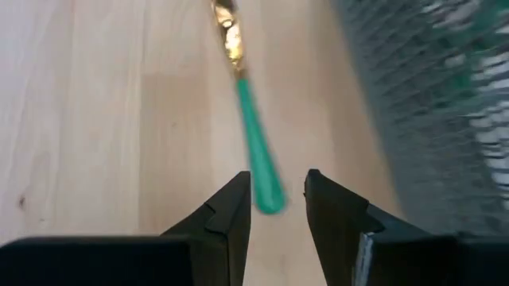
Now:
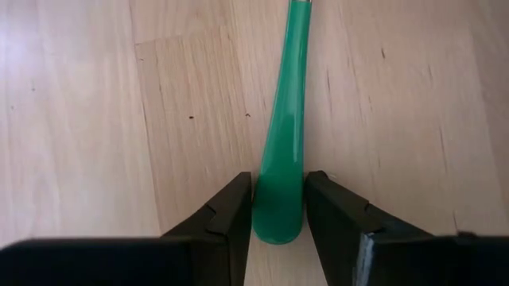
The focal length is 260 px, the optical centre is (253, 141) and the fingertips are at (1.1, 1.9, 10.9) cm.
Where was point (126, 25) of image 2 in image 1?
[138, 62]
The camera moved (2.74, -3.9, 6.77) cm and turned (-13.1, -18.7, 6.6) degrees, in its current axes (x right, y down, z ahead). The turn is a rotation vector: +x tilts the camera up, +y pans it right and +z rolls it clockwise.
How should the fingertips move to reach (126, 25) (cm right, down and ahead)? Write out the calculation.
In image 1: (138, 62)
Lens distortion: small
With the camera's turn undone = (138, 62) rotated by (13.1, 18.7, -6.6) degrees = (212, 11)
Parallax in x = 212 - 126 = 86 px
Pixels from centre = 212 - 253 = -41 px
Depth = (focal length · move right - pixels from centre · move ahead) / parallax = (260 · 2.74 - (-41) · 6.77) / 86 = (712.4 - (-277.57)) / 86 = 989.97 / 86 = 11.5 cm
Right of the camera = (x - centre x) · depth / focal length = (126 - 253) · 11.5 / 260 = -5.6 cm
Down from the camera = (y - centre y) · depth / focal length = (25 - 141) · 11.5 / 260 = -5.1 cm
From the fingertips = (right, down, depth) - fingertips = (-5.6, -5.1, 11.5) - (1.1, 1.9, 10.9) = (-6.7, -7.0, 0.6) cm
Between the fingers? no
